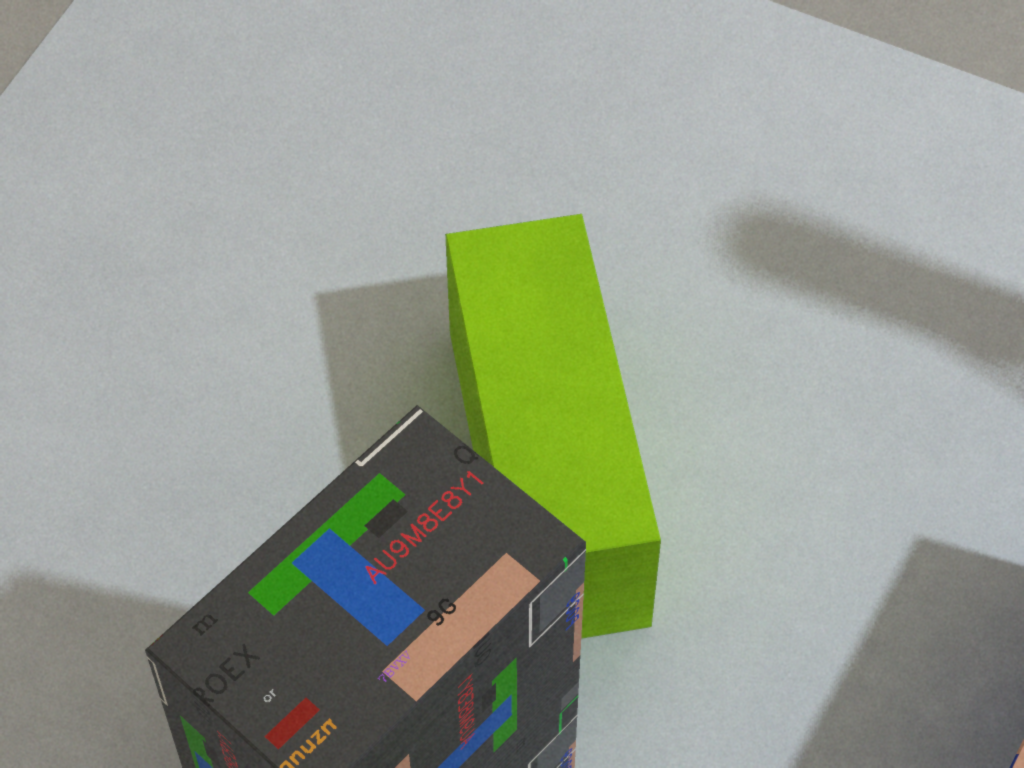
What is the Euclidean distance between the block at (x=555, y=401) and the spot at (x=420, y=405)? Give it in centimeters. About 8.6 cm.
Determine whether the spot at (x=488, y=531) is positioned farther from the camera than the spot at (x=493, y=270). No.
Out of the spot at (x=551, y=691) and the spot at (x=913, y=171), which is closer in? The spot at (x=551, y=691).
